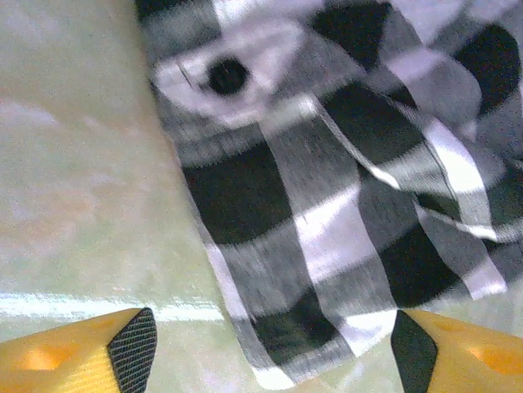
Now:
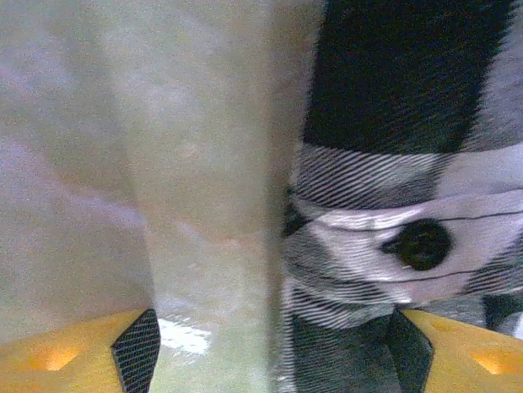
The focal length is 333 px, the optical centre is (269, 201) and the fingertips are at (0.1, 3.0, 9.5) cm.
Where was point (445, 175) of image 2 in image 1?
[219, 14]
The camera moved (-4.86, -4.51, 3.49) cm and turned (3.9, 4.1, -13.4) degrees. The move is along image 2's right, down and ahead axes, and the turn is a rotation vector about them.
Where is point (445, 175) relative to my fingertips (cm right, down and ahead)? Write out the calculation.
Same point in image 1: (219, 14)
Lens distortion: small
With the camera's turn undone = (219, 14) rotated by (-3.9, -4.1, 13.4) degrees = (238, 32)
Disparity in x = 238 - 445 = -207 px
Pixels from centre = 238 - 269 = -31 px
Depth = (focal length · move right - pixels from centre · move ahead) / disparity = (333 · (-4.86) - (-31) · 3.49) / (-207) = (-1618.38 - (-108.19)) / (-207) = -1510.19 / (-207) = 7.3 cm
Right of the camera = (x - centre x) · depth / focal length = (445 - 269) · 7.3 / 333 = 3.9 cm
Down from the camera = (y - centre y) · depth / focal length = (175 - 201) · 7.3 / 333 = -0.6 cm
From the fingertips = (right, down, depth) - fingertips = (3.9, -0.6, 7.3) - (0.1, 3.0, 9.5) = (3.8, -3.6, -2.2) cm
Between the fingers? no
